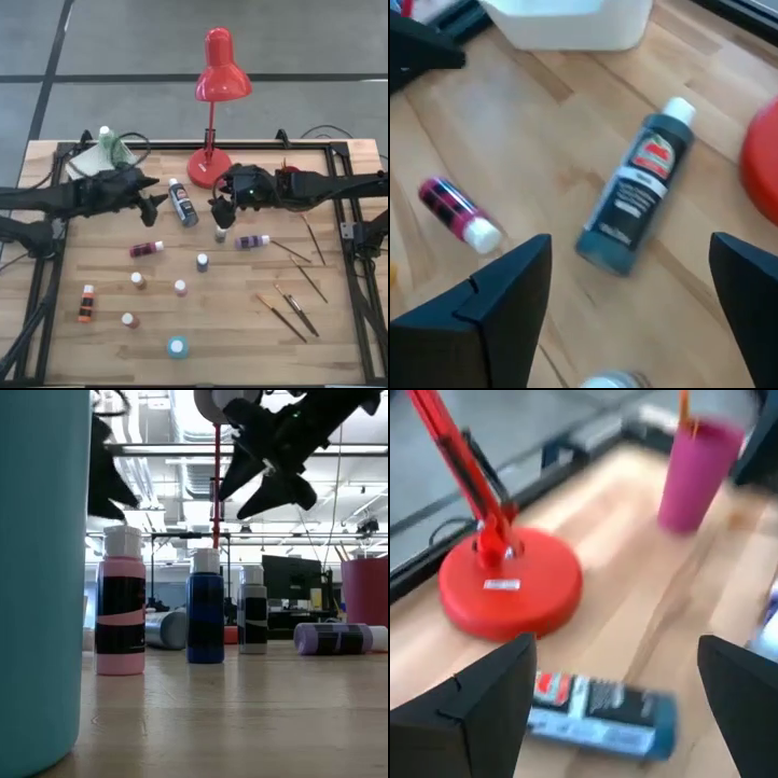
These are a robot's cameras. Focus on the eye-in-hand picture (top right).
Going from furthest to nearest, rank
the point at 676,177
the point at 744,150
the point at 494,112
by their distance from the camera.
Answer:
1. the point at 494,112
2. the point at 676,177
3. the point at 744,150

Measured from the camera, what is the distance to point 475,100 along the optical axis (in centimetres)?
44.2

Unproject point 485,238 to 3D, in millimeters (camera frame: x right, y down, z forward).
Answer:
(-88, 40, 320)

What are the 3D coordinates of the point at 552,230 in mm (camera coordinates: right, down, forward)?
(-29, 34, 331)

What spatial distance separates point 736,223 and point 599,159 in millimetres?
142

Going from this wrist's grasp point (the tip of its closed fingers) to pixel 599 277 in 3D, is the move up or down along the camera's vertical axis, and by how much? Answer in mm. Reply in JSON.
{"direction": "down", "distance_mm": 53}

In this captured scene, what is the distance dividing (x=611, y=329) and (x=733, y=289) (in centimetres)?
20.5

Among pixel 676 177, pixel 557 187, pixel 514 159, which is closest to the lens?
pixel 676 177

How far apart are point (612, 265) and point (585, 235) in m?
0.03

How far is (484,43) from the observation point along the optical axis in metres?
0.49

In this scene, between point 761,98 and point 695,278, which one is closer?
point 695,278

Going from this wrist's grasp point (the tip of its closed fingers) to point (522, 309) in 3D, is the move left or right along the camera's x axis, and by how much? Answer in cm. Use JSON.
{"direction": "left", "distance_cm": 3.1}

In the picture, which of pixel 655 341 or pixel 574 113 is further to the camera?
pixel 574 113

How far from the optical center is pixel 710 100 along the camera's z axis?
34.2cm

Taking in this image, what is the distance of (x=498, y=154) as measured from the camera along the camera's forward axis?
15.41 inches

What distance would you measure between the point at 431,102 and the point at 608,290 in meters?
0.34

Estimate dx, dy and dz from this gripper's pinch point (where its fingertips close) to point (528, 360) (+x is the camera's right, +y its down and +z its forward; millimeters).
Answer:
(-31, 23, -23)

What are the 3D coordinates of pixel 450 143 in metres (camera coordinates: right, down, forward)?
(-0.155, -0.059, 0.421)

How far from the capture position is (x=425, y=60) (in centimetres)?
16.6

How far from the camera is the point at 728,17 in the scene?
1.240 ft

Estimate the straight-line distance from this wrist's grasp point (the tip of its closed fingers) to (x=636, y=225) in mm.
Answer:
158

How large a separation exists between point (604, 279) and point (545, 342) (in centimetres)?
6.9

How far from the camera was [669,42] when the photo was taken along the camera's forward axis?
39.2 centimetres

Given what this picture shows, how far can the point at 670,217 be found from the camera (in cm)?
30.2

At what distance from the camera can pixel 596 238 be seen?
0.865ft

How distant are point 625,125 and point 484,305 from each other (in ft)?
1.03

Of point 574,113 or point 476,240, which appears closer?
point 476,240
